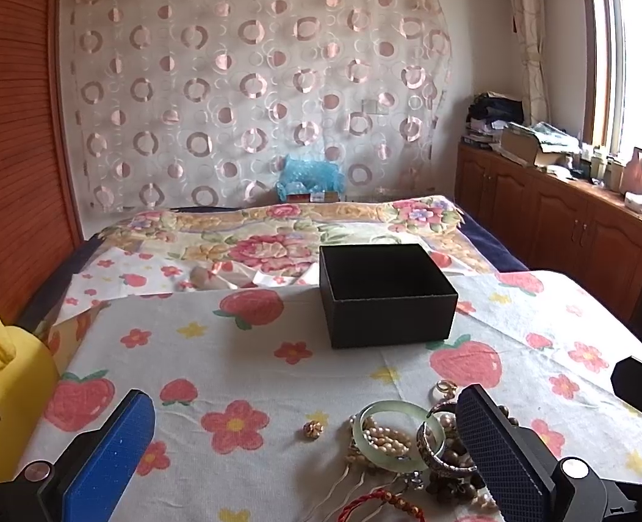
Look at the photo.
At what distance from the camera does pixel (278, 55) appear (centimeters)? Leave out the unit.
188
Camera-to-pixel (368, 67) range (centimeters)? Leave out the unit.
198
What depth does the camera see pixel (518, 250) at (centimeters)? Leave out the unit.
178
How far is pixel (223, 266) located from pixel (518, 250) (centimeters)? Leave out the unit.
151
What's the z-distance of pixel (223, 266) from the camera (centimeters)? Leave out the unit.
104
What distance separates pixel (182, 117) from the camera (centimeters)? Leave out the unit.
192
Tell me the distance from the viewpoint to pixel (201, 311). [centimeters] Leave out the unit.
42
Distance of pixel (259, 107) from the lens (centimeters)? Leave out the unit.
199
